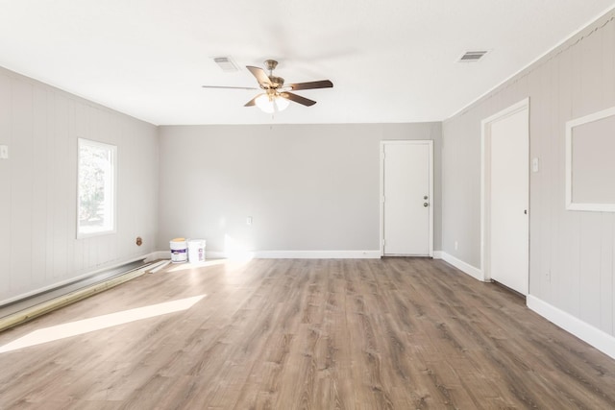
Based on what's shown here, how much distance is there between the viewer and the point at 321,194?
5.47 metres

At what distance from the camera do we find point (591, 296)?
2.29 m

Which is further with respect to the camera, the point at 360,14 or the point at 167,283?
the point at 167,283

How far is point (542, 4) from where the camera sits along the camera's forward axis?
2.08m

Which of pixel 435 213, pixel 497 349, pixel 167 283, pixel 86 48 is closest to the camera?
pixel 497 349

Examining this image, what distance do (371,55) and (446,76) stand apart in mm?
1091

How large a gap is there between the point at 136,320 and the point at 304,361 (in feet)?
5.63

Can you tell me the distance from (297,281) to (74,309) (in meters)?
2.44

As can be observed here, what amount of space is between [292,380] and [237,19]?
8.53 ft

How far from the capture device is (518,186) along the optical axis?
338 centimetres

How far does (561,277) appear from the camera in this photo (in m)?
2.60

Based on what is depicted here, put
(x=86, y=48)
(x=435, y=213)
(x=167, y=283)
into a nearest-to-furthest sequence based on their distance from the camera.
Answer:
(x=86, y=48)
(x=167, y=283)
(x=435, y=213)

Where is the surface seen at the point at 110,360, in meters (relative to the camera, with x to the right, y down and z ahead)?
(-1.37, 1.09, 2.05)

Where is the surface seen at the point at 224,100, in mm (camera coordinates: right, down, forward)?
(-1174, -1480, 4156)

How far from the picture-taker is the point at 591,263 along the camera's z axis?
2.29m

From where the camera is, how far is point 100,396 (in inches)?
66.0

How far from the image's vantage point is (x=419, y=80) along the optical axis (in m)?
3.45

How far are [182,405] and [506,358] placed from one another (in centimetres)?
212

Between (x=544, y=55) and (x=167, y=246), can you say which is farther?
(x=167, y=246)

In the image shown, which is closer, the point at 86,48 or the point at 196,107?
the point at 86,48

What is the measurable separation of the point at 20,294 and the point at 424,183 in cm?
585

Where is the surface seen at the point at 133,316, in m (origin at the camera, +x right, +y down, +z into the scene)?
(-1.68, 1.07, 2.83)

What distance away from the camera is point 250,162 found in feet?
18.1
